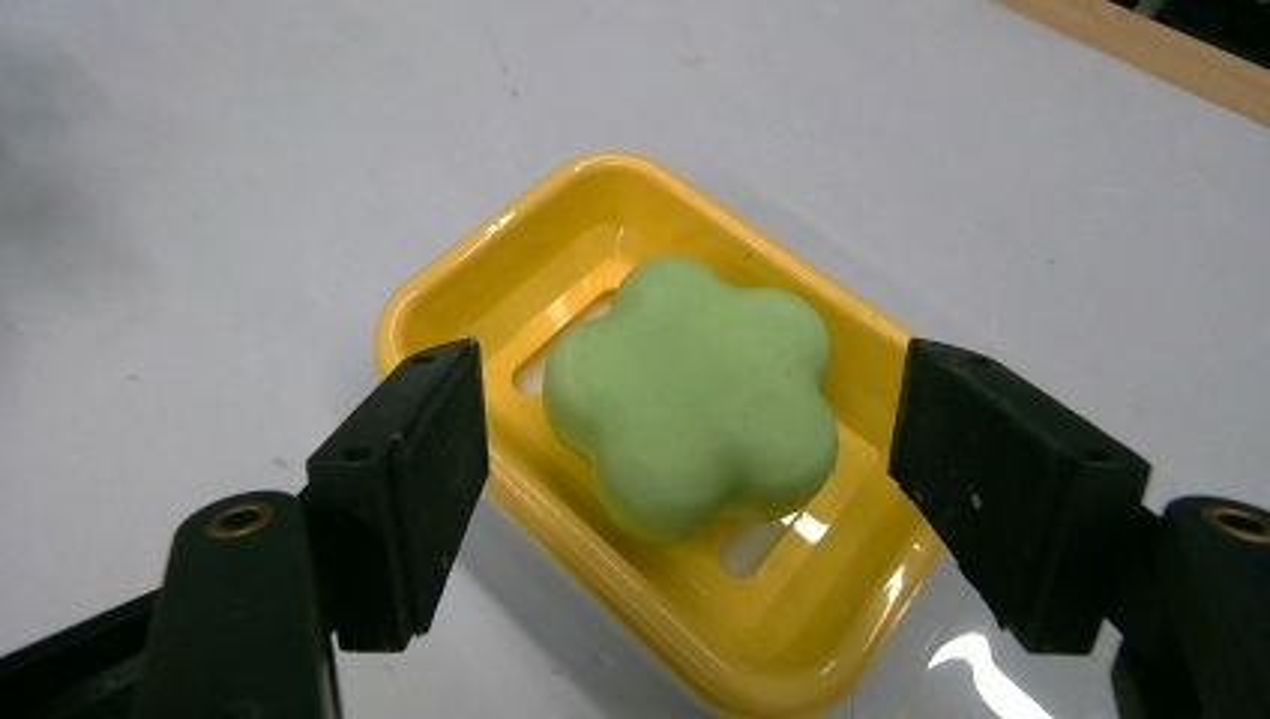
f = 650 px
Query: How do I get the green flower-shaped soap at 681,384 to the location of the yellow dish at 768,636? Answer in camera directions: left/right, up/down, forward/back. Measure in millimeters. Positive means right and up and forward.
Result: [19, -55, 7]
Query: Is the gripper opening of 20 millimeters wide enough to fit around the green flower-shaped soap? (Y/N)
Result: N
